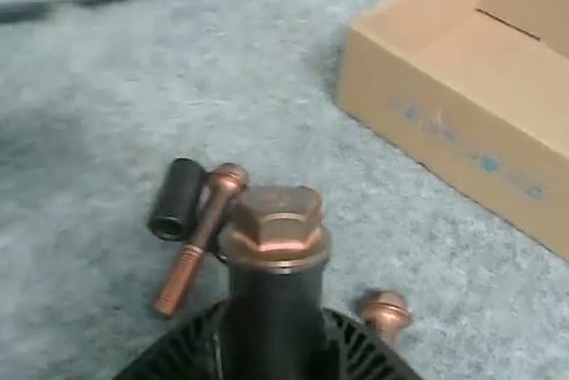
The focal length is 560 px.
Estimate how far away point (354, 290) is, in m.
0.235
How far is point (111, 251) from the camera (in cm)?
23.5
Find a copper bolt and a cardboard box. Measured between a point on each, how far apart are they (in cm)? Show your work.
Copper bolt: pixel (229, 180), depth ≈ 25.0 cm
Cardboard box: pixel (517, 71), depth ≈ 34.1 cm
Difference across the image ≈ 17.6 cm
Depth difference = 34.1 - 25.0 = 9.1 cm
Distance = sqrt(difference across the image^2 + depth difference^2) = sqrt(17.6^2 + 9.1^2) = 19.8 cm
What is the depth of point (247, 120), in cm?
29.3
